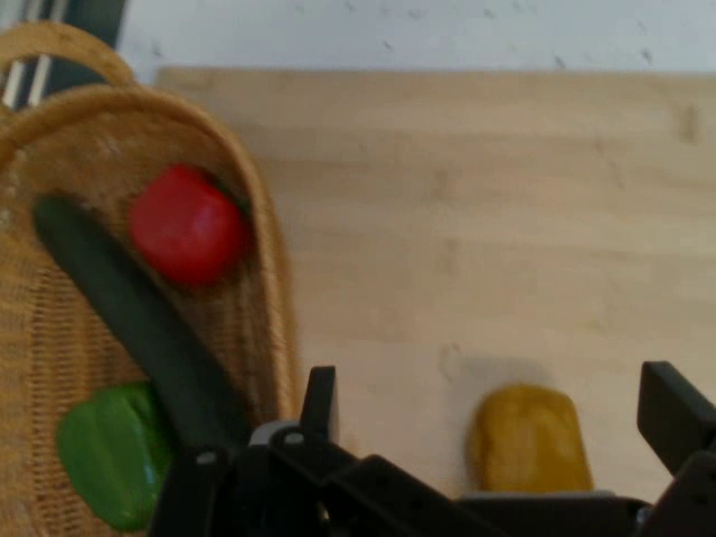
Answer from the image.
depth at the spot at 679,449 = 5.8 in.
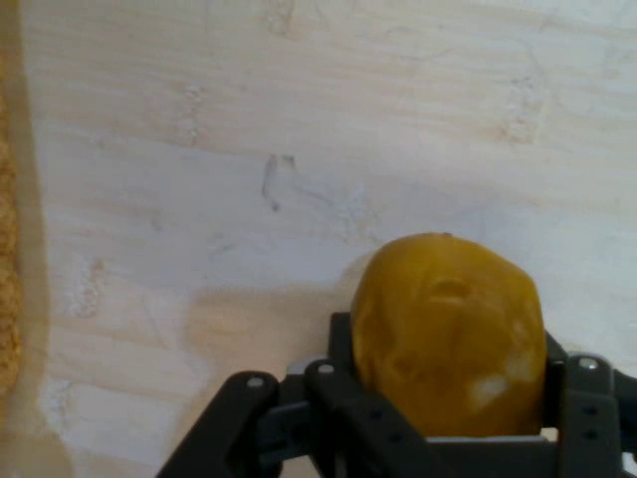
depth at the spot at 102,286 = 9.0 in.
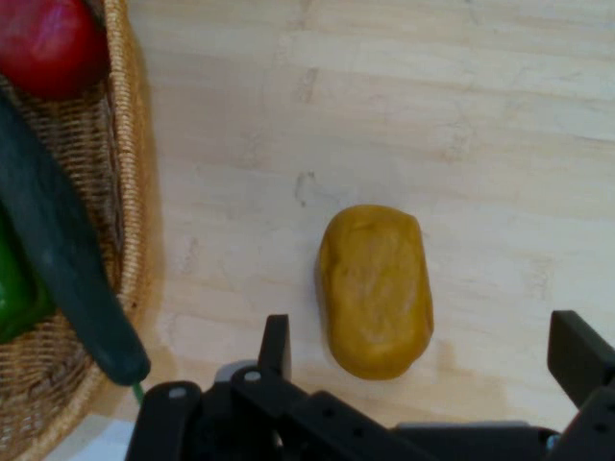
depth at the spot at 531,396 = 12.3 in.
